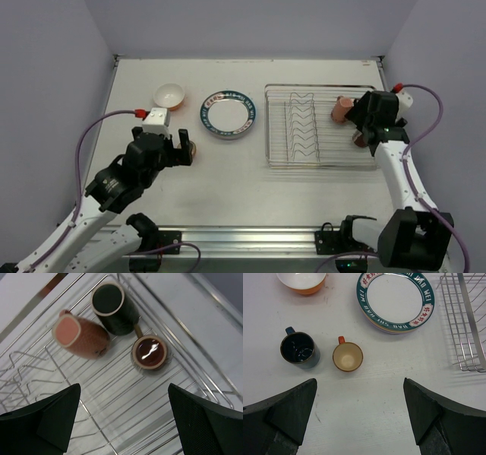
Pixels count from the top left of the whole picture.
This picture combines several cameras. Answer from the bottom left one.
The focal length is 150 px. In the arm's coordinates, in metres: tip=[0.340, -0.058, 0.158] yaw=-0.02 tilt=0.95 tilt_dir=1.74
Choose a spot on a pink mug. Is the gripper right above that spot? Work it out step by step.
Pink mug: pixel (79, 335)
Spot straight below the gripper: (142, 378)
Gap right in the image ≈ -0.069 m
Gap up in the image ≈ 0.062 m
Image right, in the arm's axes = (cos(yaw), sin(yaw)) = (cos(-0.02), sin(-0.02)) = (1.000, -0.020)
Image up, in the arm's axes = (-sin(yaw), cos(yaw)) = (0.020, 1.000)
Move = gap right * image right + gap up * image up = -0.069 * (1.000, -0.020) + 0.062 * (0.020, 1.000) = (-0.068, 0.063) m
Goal = tip + move = (0.340, -0.058) + (-0.068, 0.063) = (0.272, 0.005) m
Length of the move = sqrt((-0.068)^2 + 0.063^2) = 0.093 m
Lined up (within 0.02 m)? 0.093 >= 0.02, so no
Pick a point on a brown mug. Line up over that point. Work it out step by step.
Brown mug: pixel (149, 352)
Spot straight below the gripper: (142, 378)
Gap right in the image ≈ 0.023 m
Gap up in the image ≈ 0.035 m
Image right, in the arm's axes = (cos(yaw), sin(yaw)) = (cos(-0.02), sin(-0.02)) = (1.000, -0.020)
Image up, in the arm's axes = (-sin(yaw), cos(yaw)) = (0.020, 1.000)
Move = gap right * image right + gap up * image up = 0.023 * (1.000, -0.020) + 0.035 * (0.020, 1.000) = (0.024, 0.035) m
Goal = tip + move = (0.340, -0.058) + (0.024, 0.035) = (0.364, -0.023) m
Length of the move = sqrt(0.024^2 + 0.035^2) = 0.042 m
Lined up to begin with (within 0.02 m)? 0.042 >= 0.02, so no
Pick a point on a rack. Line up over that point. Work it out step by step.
Rack: pixel (113, 398)
Spot straight below the gripper: (142, 378)
Gap right in the image ≈ -0.057 m
Gap up in the image ≈ -0.040 m
Image right, in the arm's axes = (cos(yaw), sin(yaw)) = (cos(-0.02), sin(-0.02)) = (1.000, -0.020)
Image up, in the arm's axes = (-sin(yaw), cos(yaw)) = (0.020, 1.000)
Move = gap right * image right + gap up * image up = -0.057 * (1.000, -0.020) + (-0.040) * (0.020, 1.000) = (-0.058, -0.039) m
Goal = tip + move = (0.340, -0.058) + (-0.058, -0.039) = (0.282, -0.097) m
Length of the move = sqrt((-0.058)^2 + (-0.039)^2) = 0.070 m
Lined up to begin with (within 0.02 m)? 0.070 >= 0.02, so no
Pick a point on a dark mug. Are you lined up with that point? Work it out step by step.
Dark mug: pixel (113, 305)
Spot straight below the gripper: (142, 378)
Gap right in the image ≈ -0.023 m
Gap up in the image ≈ 0.102 m
Image right, in the arm's axes = (cos(yaw), sin(yaw)) = (cos(-0.02), sin(-0.02)) = (1.000, -0.020)
Image up, in the arm's axes = (-sin(yaw), cos(yaw)) = (0.020, 1.000)
Move = gap right * image right + gap up * image up = -0.023 * (1.000, -0.020) + 0.102 * (0.020, 1.000) = (-0.021, 0.102) m
Goal = tip + move = (0.340, -0.058) + (-0.021, 0.102) = (0.319, 0.044) m
Length of the move = sqrt((-0.021)^2 + 0.102^2) = 0.104 m
Lined up (within 0.02 m)? 0.104 >= 0.02, so no
